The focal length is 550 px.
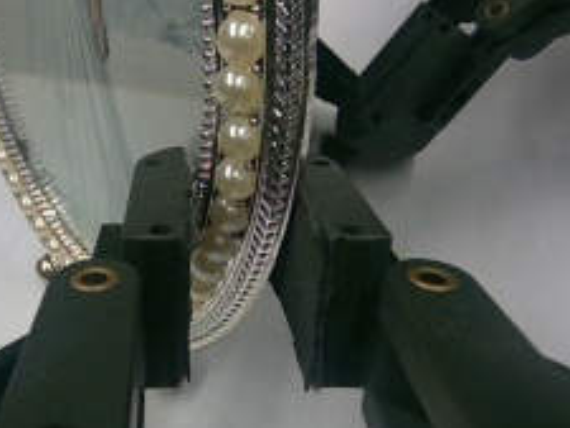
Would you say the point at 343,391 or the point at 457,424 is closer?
the point at 457,424

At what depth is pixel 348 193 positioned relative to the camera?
96mm

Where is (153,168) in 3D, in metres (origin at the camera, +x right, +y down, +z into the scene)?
(-0.025, -0.009, 0.101)

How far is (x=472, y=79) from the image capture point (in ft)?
0.493

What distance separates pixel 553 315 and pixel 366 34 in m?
0.133

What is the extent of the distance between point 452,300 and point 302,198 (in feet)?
0.100

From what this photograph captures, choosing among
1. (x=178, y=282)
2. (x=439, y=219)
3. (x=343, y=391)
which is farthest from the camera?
(x=439, y=219)

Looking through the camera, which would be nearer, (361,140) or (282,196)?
(282,196)

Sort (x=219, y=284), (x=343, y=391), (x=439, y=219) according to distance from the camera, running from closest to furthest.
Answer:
1. (x=219, y=284)
2. (x=343, y=391)
3. (x=439, y=219)

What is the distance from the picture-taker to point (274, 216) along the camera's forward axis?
0.315ft

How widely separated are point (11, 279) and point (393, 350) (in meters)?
0.152

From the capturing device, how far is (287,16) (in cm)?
8.2

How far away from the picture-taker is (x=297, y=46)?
0.084m

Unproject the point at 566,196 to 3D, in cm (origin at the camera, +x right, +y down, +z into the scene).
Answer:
(8.1, -0.5, 17.5)

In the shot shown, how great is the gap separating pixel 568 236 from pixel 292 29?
11.9 cm

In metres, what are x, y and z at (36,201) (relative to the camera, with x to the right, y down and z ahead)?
(-0.075, -0.004, 0.156)

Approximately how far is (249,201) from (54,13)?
0.078 m

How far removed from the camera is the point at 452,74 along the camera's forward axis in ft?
0.491

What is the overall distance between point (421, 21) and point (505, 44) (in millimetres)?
22

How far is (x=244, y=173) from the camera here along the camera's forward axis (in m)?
0.093

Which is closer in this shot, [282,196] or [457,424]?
[457,424]

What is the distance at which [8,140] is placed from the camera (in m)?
0.148

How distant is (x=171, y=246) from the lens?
0.079 m
